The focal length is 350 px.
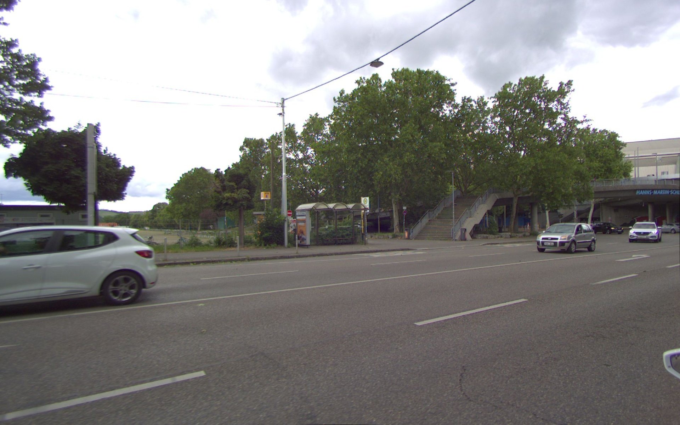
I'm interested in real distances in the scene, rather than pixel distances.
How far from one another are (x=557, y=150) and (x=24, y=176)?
3953 centimetres

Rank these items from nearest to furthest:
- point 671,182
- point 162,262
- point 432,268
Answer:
point 162,262
point 432,268
point 671,182

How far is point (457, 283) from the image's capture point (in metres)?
8.03

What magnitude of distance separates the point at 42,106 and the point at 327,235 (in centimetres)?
1577

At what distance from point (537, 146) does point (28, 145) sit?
40133 mm

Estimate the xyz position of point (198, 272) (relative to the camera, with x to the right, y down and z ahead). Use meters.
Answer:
(-2.98, 1.16, 7.24)

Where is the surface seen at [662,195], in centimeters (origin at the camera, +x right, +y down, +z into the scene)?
(5380, -317, 5867)

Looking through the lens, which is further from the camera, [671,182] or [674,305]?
[671,182]

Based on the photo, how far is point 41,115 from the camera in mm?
15822

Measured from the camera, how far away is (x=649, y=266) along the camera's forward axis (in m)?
11.0

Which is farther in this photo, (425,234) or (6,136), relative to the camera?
(425,234)

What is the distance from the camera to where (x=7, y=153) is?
13.9 metres

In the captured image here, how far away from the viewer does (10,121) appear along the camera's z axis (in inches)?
508

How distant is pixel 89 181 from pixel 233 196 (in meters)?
7.10

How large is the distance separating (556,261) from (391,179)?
61.4 feet

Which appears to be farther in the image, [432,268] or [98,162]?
[98,162]

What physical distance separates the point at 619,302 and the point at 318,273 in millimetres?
6645

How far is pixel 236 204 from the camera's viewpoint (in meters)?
19.2

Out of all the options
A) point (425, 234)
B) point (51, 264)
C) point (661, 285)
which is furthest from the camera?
point (425, 234)

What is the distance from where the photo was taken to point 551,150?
33887mm

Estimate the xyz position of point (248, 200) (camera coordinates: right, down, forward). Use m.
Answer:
(-5.49, -0.82, 20.37)

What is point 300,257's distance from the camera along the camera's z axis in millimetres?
15003

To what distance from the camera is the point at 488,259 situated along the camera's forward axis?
13.2 m
